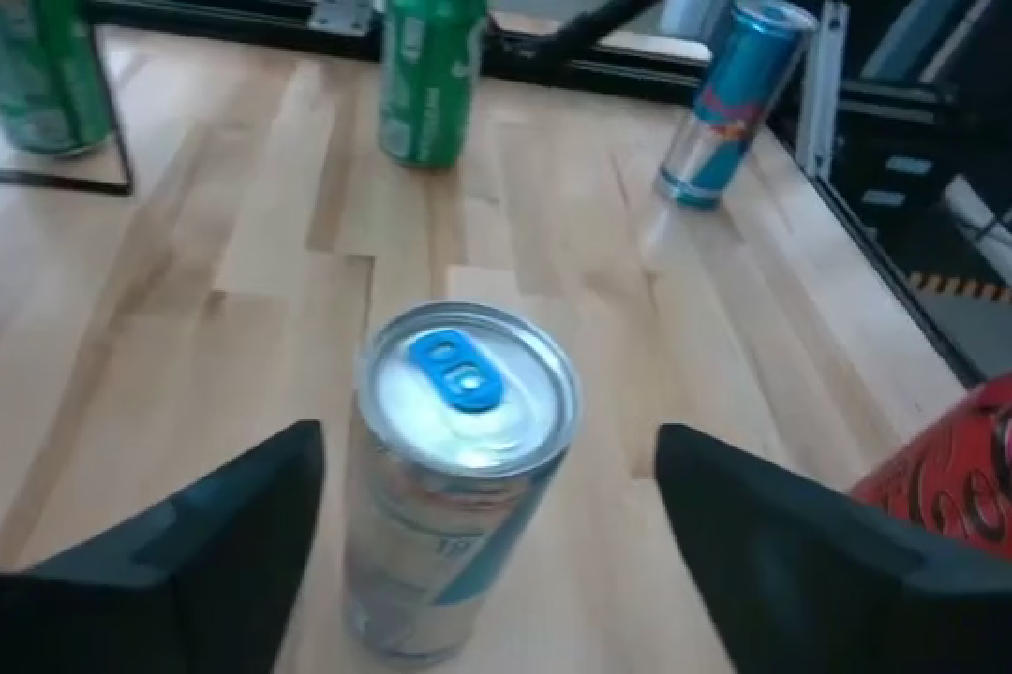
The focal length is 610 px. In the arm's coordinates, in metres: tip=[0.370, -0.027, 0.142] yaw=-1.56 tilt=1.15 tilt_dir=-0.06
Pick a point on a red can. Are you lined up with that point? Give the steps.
Red can: pixel (949, 485)
Going straight down, the gripper lands at: (470, 511)
Error right in the image ~ 0.170 m
Error up in the image ~ 0.044 m
Image right, in the arm's axes = (cos(yaw), sin(yaw)) = (cos(-1.56), sin(-1.56)) = (0.011, -1.000)
Image up, in the arm's axes = (-sin(yaw), cos(yaw)) = (1.000, 0.011)
Move = error right * image right + error up * image up = 0.170 * (0.011, -1.000) + 0.044 * (1.000, 0.011) = (0.046, -0.170) m
Goal = tip + move = (0.370, -0.027) + (0.046, -0.170) = (0.416, -0.197) m
Distance to move = sqrt(0.046**2 + (-0.170)**2) = 0.176 m
Lined up (within 0.02 m)? 0.176 >= 0.02, so no
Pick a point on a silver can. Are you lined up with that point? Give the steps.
Silver can: pixel (465, 377)
Going straight down, the gripper lands at: (470, 511)
Error right in the image ~ -0.002 m
Error up in the image ~ 0.029 m
Image right, in the arm's axes = (cos(yaw), sin(yaw)) = (cos(-1.56), sin(-1.56)) = (0.011, -1.000)
Image up, in the arm's axes = (-sin(yaw), cos(yaw)) = (1.000, 0.011)
Move = error right * image right + error up * image up = -0.002 * (0.011, -1.000) + 0.029 * (1.000, 0.011) = (0.029, 0.002) m
Goal = tip + move = (0.370, -0.027) + (0.029, 0.002) = (0.399, -0.025) m
Distance to move = sqrt(0.029**2 + 0.002**2) = 0.029 m
Lined up (within 0.02 m)? 0.029 >= 0.02, so no
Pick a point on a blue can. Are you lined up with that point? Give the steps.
Blue can: pixel (771, 27)
Going straight down, the gripper lands at: (470, 511)
Error right in the image ~ 0.200 m
Error up in the image ~ 0.338 m
Image right, in the arm's axes = (cos(yaw), sin(yaw)) = (cos(-1.56), sin(-1.56)) = (0.011, -1.000)
Image up, in the arm's axes = (-sin(yaw), cos(yaw)) = (1.000, 0.011)
Move = error right * image right + error up * image up = 0.200 * (0.011, -1.000) + 0.338 * (1.000, 0.011) = (0.340, -0.196) m
Goal = tip + move = (0.370, -0.027) + (0.340, -0.196) = (0.710, -0.223) m
Distance to move = sqrt(0.340**2 + (-0.196)**2) = 0.392 m
Lined up (within 0.02 m)? 0.392 >= 0.02, so no
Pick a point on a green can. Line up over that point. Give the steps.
Green can: pixel (29, 40)
Going straight down, the gripper lands at: (470, 511)
Error right in the image ~ -0.232 m
Error up in the image ~ 0.294 m
Image right, in the arm's axes = (cos(yaw), sin(yaw)) = (cos(-1.56), sin(-1.56)) = (0.011, -1.000)
Image up, in the arm's axes = (-sin(yaw), cos(yaw)) = (1.000, 0.011)
Move = error right * image right + error up * image up = -0.232 * (0.011, -1.000) + 0.294 * (1.000, 0.011) = (0.291, 0.235) m
Goal = tip + move = (0.370, -0.027) + (0.291, 0.235) = (0.661, 0.208) m
Distance to move = sqrt(0.291**2 + 0.235**2) = 0.374 m
Already lined up (within 0.02 m)? 0.374 >= 0.02, so no
